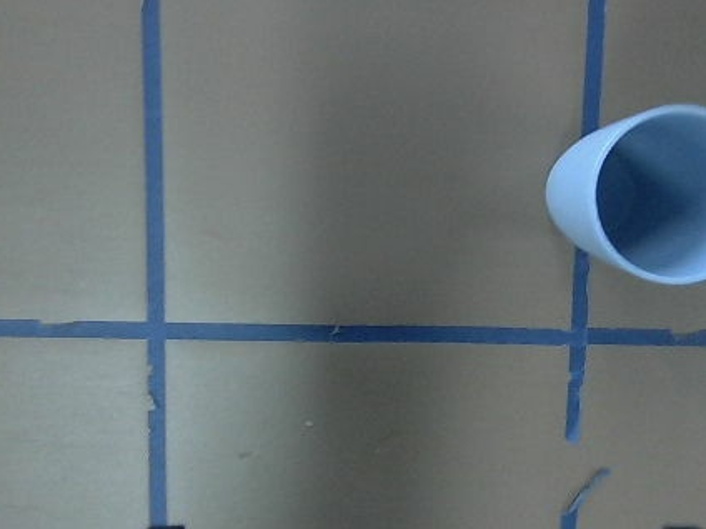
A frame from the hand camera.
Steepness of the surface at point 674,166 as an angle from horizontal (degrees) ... 74
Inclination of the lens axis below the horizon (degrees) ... 82
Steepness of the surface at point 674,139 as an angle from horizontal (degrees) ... 77
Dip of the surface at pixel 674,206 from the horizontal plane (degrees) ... 73
